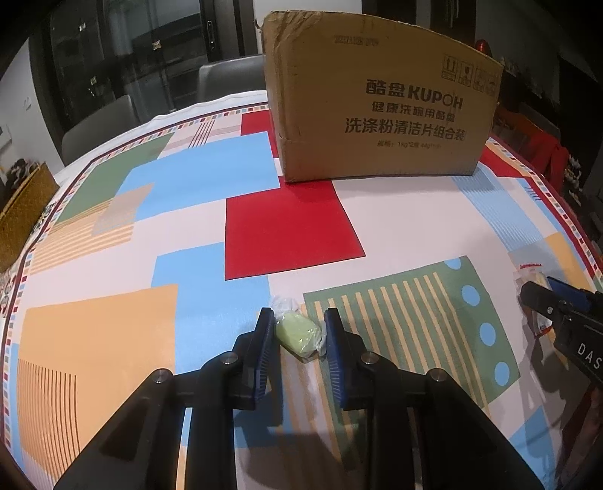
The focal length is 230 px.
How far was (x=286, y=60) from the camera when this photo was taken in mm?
114

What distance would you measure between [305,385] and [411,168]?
21.1 centimetres

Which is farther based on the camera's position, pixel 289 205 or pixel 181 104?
pixel 181 104

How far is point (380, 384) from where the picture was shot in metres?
0.061

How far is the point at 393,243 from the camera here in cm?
16.0

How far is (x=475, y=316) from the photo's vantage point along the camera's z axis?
4.70 inches

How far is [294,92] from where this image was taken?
13.4cm

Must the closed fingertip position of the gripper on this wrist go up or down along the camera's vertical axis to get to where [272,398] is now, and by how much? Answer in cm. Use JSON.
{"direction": "down", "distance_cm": 3.8}

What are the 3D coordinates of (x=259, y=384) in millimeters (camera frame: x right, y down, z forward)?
(-13, 43, 69)

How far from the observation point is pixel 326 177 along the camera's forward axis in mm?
200

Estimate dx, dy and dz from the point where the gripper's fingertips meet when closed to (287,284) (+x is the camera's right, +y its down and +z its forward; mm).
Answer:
(-7, -17, 13)

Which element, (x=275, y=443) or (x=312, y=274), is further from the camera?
(x=312, y=274)

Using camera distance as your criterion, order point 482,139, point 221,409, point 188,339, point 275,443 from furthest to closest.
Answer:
point 482,139
point 188,339
point 275,443
point 221,409

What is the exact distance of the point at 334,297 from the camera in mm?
136

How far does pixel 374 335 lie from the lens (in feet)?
0.396

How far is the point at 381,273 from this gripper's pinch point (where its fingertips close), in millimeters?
61

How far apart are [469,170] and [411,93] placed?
13.5 cm

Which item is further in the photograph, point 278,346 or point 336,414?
point 278,346

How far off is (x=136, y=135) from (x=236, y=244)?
515 millimetres

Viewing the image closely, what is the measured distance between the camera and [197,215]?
0.188 m

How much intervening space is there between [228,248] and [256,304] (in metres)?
0.051

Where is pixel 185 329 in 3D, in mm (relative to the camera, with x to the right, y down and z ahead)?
(-70, 45, 127)

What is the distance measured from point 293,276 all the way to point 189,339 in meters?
0.077

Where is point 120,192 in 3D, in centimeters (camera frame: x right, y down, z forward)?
(-24.3, -8.7, 23.7)

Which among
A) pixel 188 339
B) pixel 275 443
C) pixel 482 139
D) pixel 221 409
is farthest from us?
pixel 482 139

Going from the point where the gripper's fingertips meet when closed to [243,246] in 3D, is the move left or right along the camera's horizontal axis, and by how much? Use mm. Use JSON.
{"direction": "left", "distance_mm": 40}

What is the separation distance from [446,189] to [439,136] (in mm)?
57
